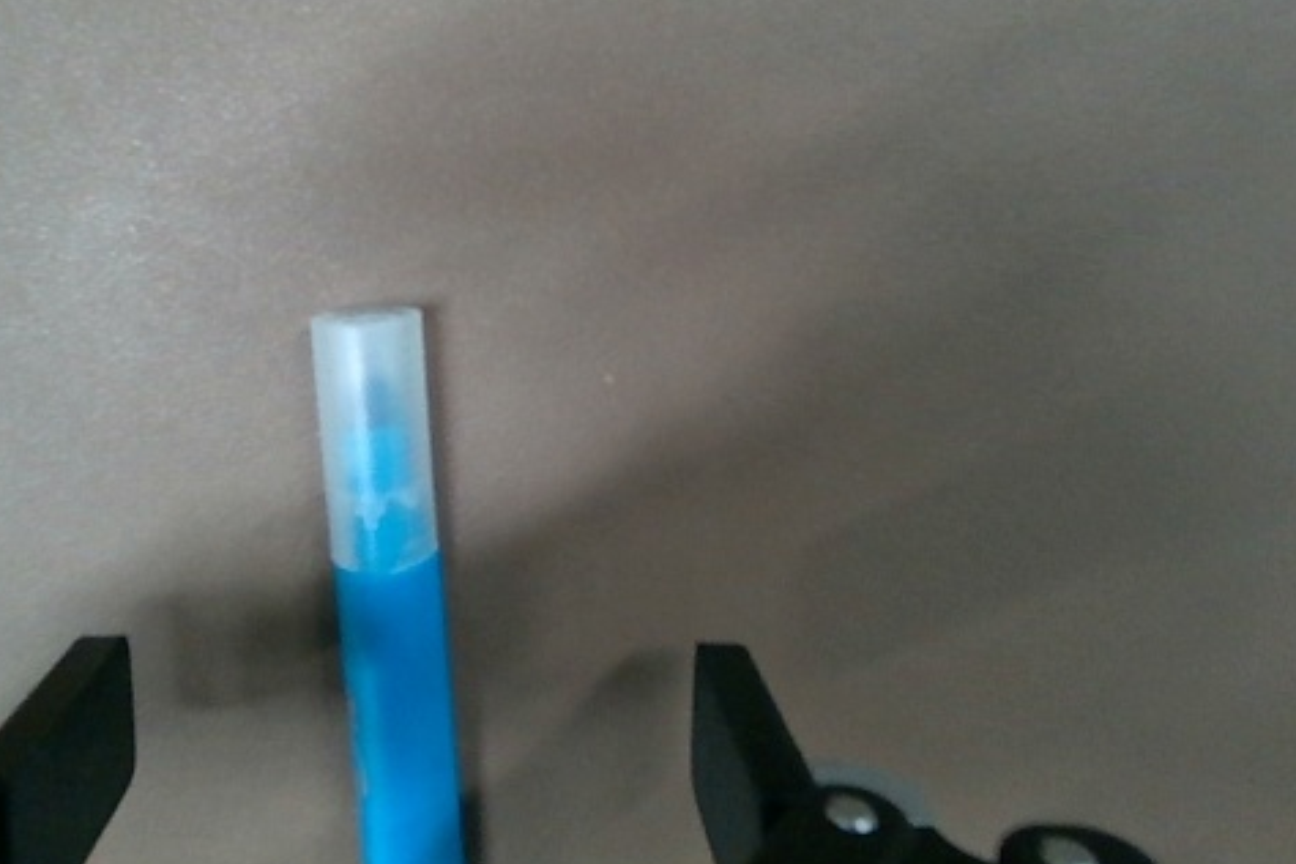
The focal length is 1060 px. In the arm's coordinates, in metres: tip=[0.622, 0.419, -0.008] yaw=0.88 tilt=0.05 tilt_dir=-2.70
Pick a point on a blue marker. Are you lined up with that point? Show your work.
Blue marker: pixel (392, 684)
Spot straight below the gripper: (423, 676)
Error right in the picture ~ -0.003 m
Error up in the picture ~ 0.005 m
Picture right, in the arm's axes = (cos(yaw), sin(yaw)) = (cos(0.88), sin(0.88)) = (0.637, 0.771)
Picture up, in the arm's axes = (-sin(yaw), cos(yaw)) = (-0.771, 0.637)
Move = error right * picture right + error up * picture up = -0.003 * (0.637, 0.771) + 0.005 * (-0.771, 0.637) = (-0.006, 0.001) m
Target = tip + move = (0.622, 0.419) + (-0.006, 0.001) = (0.616, 0.420) m
Length of the move = sqrt((-0.006)**2 + 0.001**2) = 0.006 m
Lined up (within 0.02 m)? 0.006 < 0.02, so yes
